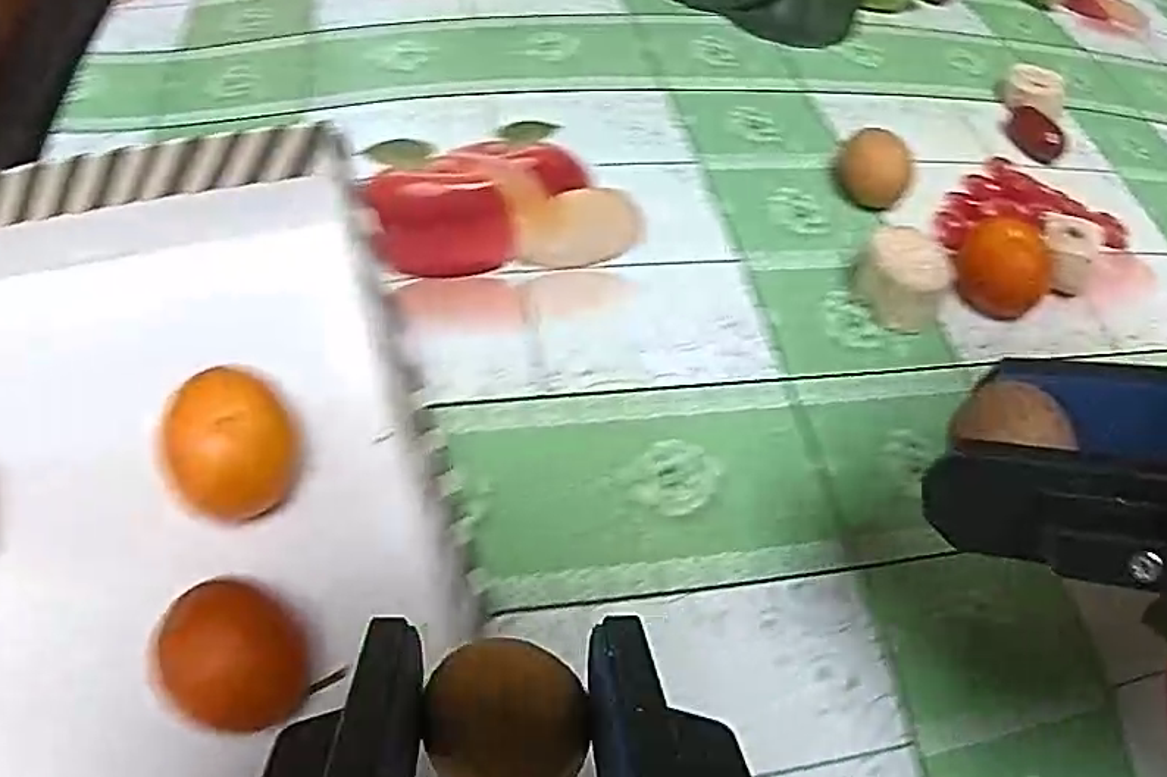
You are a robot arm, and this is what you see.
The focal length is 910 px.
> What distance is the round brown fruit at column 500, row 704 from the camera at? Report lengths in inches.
Approximately 4.3 inches.
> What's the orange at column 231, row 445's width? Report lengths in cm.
Approximately 3.1 centimetres.
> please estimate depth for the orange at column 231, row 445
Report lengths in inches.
Approximately 7.4 inches.
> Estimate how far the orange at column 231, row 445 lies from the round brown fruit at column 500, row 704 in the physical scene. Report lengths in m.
Approximately 0.102 metres.
